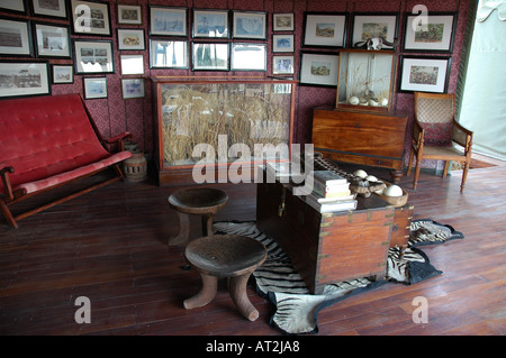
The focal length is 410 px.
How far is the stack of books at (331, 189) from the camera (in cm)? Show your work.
Endpoints: (305, 200), (357, 200)
True span: about 34.6 cm
Span in pixels = 357 - 305 = 52 px
Distance = focal length * true span / span in pixels = 410 * 34.6 / 52 = 272.8 cm
